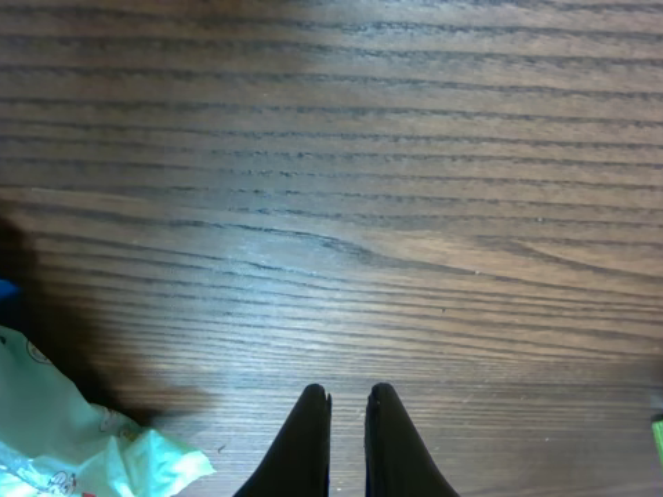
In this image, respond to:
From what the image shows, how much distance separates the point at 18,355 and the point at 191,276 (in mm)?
52

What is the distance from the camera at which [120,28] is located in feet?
0.345

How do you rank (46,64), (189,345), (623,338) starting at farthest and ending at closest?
1. (623,338)
2. (189,345)
3. (46,64)

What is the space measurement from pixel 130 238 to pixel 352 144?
0.238 ft

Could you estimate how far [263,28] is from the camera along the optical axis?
0.355 feet

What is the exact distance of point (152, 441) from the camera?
0.555 ft

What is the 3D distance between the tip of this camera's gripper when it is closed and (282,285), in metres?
0.065

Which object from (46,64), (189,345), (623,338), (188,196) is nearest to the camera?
(46,64)

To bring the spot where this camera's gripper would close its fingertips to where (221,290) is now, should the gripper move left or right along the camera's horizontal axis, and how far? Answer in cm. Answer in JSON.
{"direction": "left", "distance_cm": 3.8}

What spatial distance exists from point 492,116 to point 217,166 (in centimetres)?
7.9

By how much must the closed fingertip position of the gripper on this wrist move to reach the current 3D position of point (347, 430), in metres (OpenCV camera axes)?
(0.006, 0.050, 0.111)

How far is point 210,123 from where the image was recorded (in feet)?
0.394

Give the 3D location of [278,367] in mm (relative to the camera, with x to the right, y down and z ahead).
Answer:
(-21, 47, 177)

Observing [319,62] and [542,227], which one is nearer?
[319,62]

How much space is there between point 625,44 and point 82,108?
144 millimetres

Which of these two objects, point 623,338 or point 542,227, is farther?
point 623,338

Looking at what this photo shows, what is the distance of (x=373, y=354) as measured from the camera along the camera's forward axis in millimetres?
178

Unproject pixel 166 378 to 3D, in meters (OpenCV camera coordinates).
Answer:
(-0.064, 0.050, 0.174)

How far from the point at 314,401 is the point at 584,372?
0.553 feet

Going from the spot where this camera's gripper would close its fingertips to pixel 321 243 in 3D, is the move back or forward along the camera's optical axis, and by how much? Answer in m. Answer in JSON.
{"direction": "forward", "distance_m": 0.050}

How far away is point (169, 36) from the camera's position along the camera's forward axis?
107 mm

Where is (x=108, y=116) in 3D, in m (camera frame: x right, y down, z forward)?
(-0.057, -0.034, 0.116)

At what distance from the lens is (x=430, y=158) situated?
13.2 cm

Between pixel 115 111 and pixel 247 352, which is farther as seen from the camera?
pixel 247 352

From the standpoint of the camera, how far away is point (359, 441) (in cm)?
21.2

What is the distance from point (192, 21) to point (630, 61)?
116mm

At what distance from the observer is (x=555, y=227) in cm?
15.1
